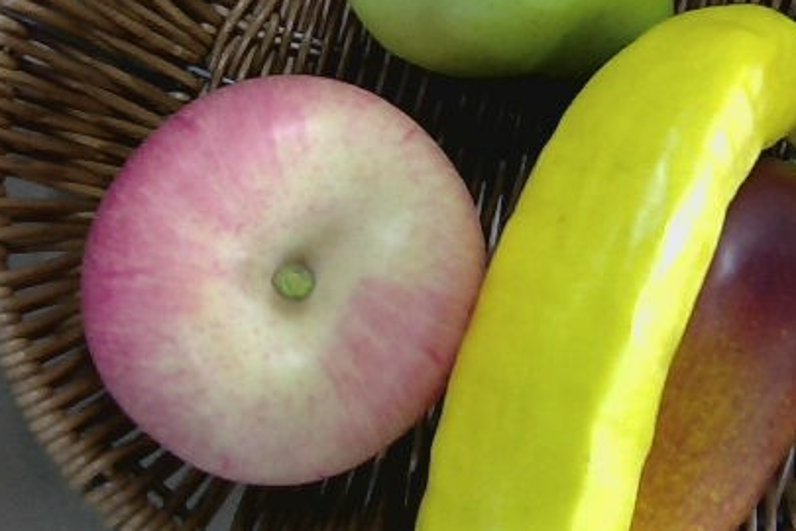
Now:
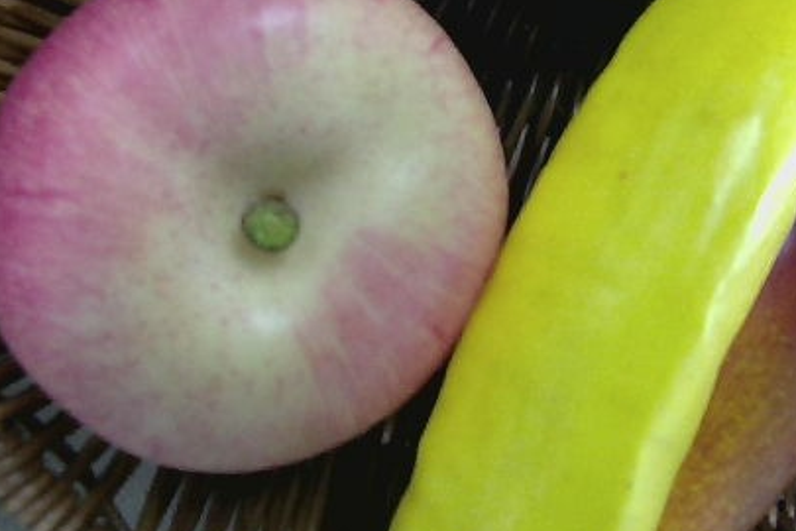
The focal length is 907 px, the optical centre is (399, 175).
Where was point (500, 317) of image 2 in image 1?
[479, 338]
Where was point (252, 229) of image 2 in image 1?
[279, 284]
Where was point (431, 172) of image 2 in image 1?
[412, 230]
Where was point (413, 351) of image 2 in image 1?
[413, 370]
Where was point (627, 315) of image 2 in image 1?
[573, 324]
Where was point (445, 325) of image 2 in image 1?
[439, 349]
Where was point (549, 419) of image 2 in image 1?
[521, 412]
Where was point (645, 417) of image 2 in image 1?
[595, 403]
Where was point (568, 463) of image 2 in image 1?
[539, 445]
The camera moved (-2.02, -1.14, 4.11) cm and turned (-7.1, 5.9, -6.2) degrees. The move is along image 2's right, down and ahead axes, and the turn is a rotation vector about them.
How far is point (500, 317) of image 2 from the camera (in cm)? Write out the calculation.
In image 1: (479, 338)
Lens distortion: small
With the camera's turn undone = (479, 338) rotated by (7.1, -5.9, 6.2) degrees = (373, 226)
Disparity in x = 373 − 500 = -127 px
Pixels from centre = 373 − 399 = -26 px
Depth = (focal length × move right − pixels from centre × move ahead) / disparity = (907 × (-2.02) − (-26) × 4.11) / (-127) = (-1832.14 − (-106.86)) / (-127) = -1725.28 / (-127) = 13.6 cm
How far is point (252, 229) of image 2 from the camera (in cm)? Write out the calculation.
In image 1: (279, 284)
Lens distortion: small
With the camera's turn undone = (279, 284) rotated by (7.1, -5.9, 6.2) degrees = (178, 153)
Disparity in y = 153 − 229 = -76 px
Pixels from centre = 153 − 175 = -22 px
Depth = (focal length × move down − pixels from centre × move ahead) / disparity = (907 × (-1.14) − (-22) × 4.11) / (-76) = (-1033.98 − (-90.42)) / (-76) = -943.56 / (-76) = 12.4 cm
